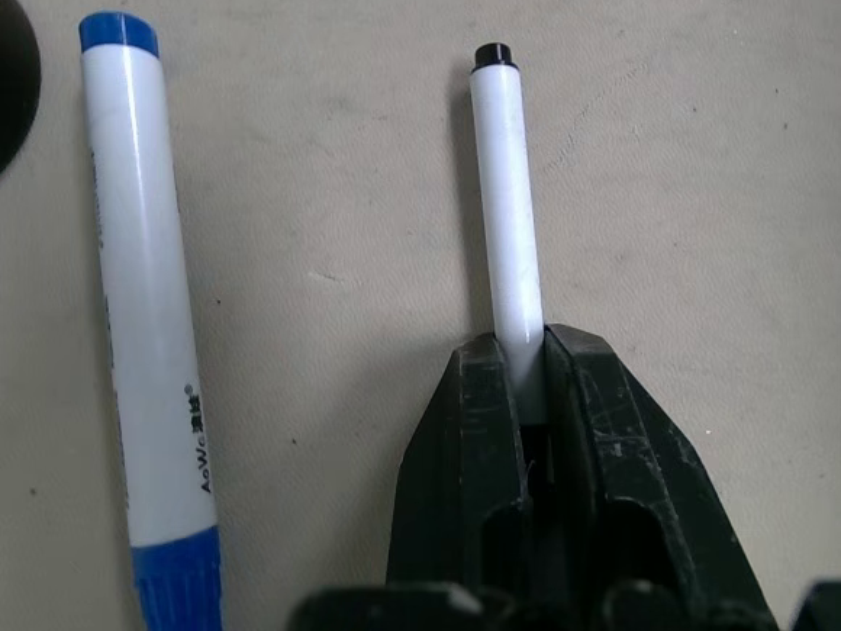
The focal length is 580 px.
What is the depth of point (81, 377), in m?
0.093
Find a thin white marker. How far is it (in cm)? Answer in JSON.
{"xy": [506, 225], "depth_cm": 9.8}
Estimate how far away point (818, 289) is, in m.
0.108
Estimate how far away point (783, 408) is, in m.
0.102
